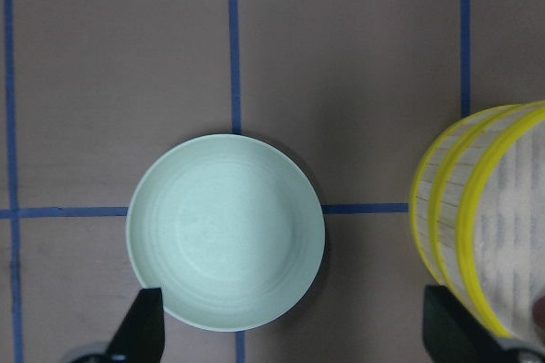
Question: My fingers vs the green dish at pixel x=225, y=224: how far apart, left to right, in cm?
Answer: left by 4.7 cm

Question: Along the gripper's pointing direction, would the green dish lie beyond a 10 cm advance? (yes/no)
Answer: yes

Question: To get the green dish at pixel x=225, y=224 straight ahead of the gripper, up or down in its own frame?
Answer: down

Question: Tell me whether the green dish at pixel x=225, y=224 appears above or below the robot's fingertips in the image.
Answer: above

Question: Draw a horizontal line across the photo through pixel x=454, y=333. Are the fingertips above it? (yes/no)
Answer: yes

